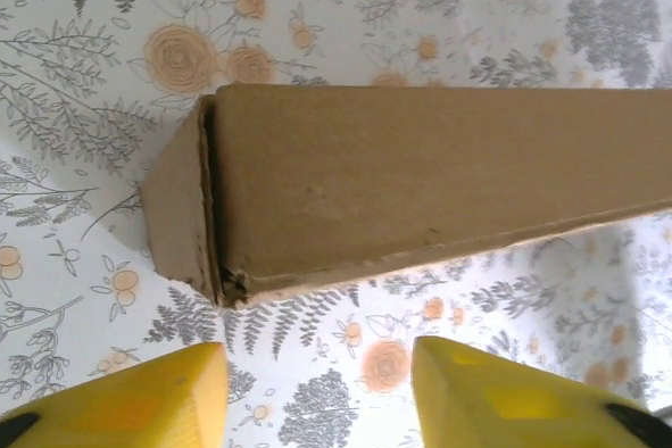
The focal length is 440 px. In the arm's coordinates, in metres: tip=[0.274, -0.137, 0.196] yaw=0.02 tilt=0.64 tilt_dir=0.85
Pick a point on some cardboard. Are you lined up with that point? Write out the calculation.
Cardboard: at (287, 190)
Where the gripper would land, going straight down: (176, 263)
Error right in the picture ≈ -0.002 m
Error up in the picture ≈ 0.037 m
Picture right, in the arm's axes = (cos(yaw), sin(yaw)) = (cos(0.02), sin(0.02)) = (1.000, 0.020)
Picture up, in the arm's axes = (-sin(yaw), cos(yaw)) = (-0.020, 1.000)
Move = error right × picture right + error up × picture up = -0.002 × (1.000, 0.020) + 0.037 × (-0.020, 1.000) = (-0.003, 0.037) m
New position = tip + move = (0.274, -0.137) + (-0.003, 0.037) = (0.271, -0.100) m
Length of the move = √((-0.003)² + 0.037²) = 0.037 m
Lined up (within 0.02 m)? 0.037 ≥ 0.02, so no
